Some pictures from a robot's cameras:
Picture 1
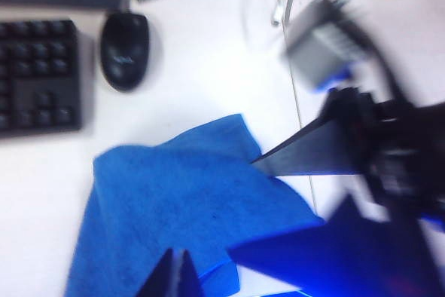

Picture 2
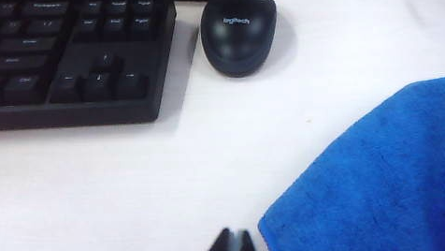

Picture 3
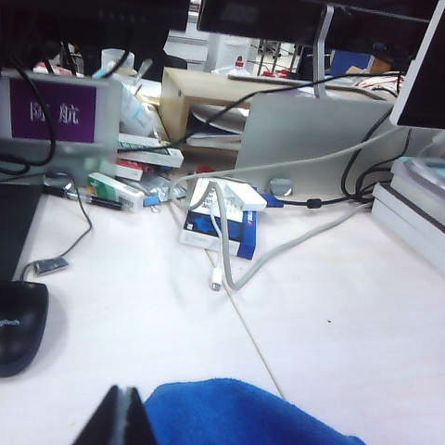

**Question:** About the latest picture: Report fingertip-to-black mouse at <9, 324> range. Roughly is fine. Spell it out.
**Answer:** Twenty-eight centimetres.

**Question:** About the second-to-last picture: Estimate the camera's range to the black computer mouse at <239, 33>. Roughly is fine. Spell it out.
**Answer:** Thirty-two centimetres.

